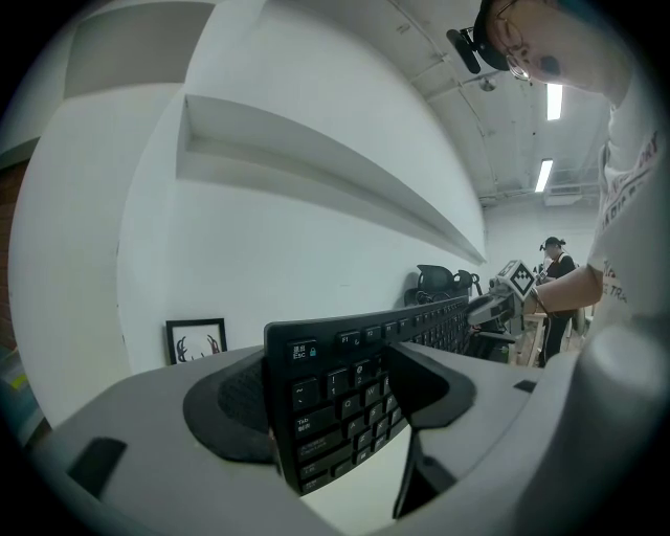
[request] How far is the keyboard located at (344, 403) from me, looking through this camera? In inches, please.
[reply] 3.7 inches.
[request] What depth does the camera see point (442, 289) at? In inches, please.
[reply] 36.2 inches.
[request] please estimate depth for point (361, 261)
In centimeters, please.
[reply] 67.6 centimeters.
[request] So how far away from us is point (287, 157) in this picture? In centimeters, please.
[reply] 48.4 centimeters.
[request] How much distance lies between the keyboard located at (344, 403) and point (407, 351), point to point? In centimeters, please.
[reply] 6.1 centimeters.
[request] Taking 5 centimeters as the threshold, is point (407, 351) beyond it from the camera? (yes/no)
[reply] Yes.
